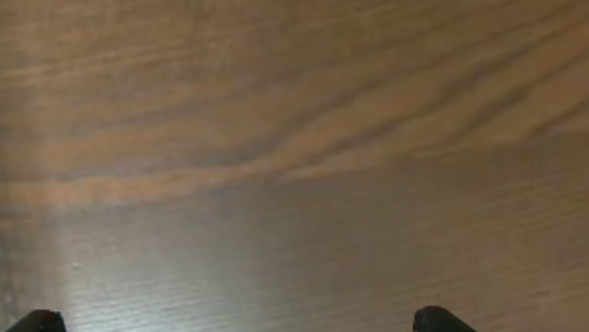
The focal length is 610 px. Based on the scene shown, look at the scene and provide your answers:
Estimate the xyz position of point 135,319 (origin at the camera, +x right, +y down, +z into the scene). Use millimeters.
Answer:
(-91, 88, 345)

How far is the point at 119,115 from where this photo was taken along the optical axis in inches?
13.35

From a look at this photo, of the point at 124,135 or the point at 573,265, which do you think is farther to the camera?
the point at 573,265

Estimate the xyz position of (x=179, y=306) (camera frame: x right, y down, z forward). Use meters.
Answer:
(-0.067, 0.080, 0.347)

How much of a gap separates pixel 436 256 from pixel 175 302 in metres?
0.151

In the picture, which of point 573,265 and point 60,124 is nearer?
point 60,124

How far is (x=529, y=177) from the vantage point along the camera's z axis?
0.361 metres

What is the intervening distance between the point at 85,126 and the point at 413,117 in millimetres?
187

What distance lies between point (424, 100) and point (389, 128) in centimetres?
2.6

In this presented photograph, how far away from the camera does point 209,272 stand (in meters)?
0.348

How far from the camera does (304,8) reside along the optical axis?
34.5 centimetres

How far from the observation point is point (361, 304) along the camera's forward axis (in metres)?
0.356

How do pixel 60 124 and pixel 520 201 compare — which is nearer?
pixel 60 124

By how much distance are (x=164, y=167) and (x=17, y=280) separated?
10.7 centimetres

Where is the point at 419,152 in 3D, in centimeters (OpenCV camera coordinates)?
(6.9, -0.8, 35.5)

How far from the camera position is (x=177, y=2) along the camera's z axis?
339mm

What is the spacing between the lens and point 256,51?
344 millimetres

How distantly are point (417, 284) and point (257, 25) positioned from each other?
0.173m

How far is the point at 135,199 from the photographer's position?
34.2cm

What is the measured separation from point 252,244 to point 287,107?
8.0cm

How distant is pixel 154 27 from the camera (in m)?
0.338
